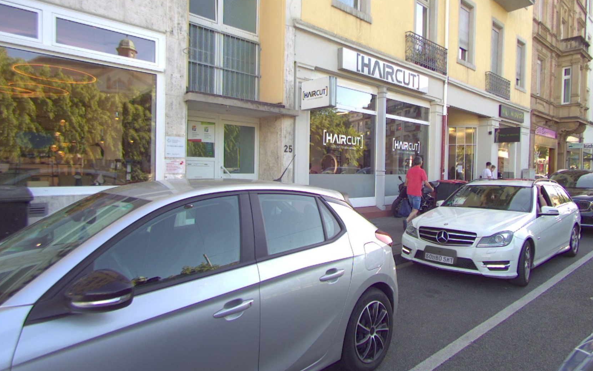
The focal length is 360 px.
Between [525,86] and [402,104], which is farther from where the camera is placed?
[525,86]

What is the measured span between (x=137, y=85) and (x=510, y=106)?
1551 cm

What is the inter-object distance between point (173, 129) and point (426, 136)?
353 inches

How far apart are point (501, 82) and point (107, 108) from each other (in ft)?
49.7

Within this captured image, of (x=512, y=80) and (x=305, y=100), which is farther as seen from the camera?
(x=512, y=80)

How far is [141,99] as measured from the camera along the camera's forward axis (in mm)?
7193

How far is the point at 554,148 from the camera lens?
69.0ft

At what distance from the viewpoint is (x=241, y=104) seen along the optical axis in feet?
22.1

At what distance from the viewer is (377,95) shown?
1010cm

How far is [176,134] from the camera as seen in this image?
244 inches

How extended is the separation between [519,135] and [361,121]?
840 centimetres

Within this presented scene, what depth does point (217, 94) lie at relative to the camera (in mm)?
7587

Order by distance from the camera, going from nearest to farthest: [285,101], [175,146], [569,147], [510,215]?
[510,215] → [175,146] → [285,101] → [569,147]

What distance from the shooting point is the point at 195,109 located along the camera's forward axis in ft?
23.9

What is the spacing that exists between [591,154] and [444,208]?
95.2 feet

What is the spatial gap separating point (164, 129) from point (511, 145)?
57.5ft

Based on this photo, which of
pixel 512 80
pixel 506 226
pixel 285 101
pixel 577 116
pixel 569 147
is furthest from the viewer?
pixel 569 147

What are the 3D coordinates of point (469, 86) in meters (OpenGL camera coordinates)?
(6.44, 3.56, -13.02)

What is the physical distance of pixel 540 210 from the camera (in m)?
5.44

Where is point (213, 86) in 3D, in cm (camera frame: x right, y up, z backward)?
(-178, 202, -753)

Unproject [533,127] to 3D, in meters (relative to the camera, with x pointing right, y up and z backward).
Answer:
(12.12, 2.85, -17.96)

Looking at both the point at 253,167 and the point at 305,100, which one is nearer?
the point at 305,100

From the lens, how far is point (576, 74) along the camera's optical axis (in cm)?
2019
